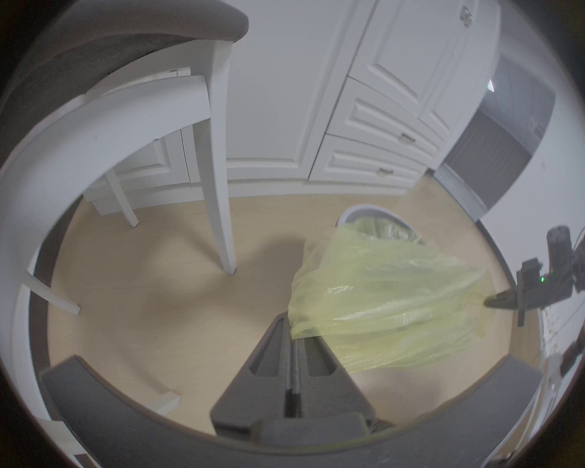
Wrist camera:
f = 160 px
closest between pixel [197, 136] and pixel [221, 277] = Pixel [197, 136]
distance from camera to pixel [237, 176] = 47 cm
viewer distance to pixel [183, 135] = 30 cm
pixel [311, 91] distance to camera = 32 cm
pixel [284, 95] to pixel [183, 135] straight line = 27 cm
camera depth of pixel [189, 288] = 32 cm
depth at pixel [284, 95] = 31 cm
